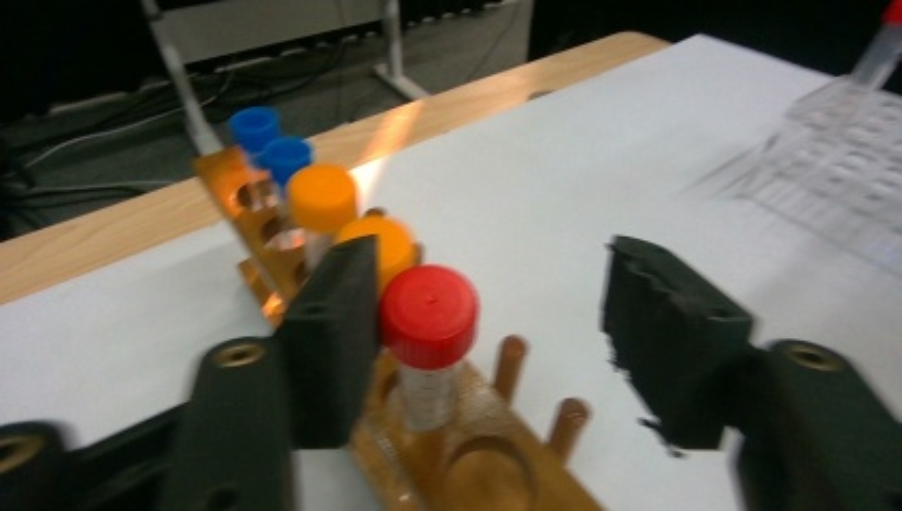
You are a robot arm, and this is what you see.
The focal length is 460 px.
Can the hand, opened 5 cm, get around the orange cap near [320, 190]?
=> yes
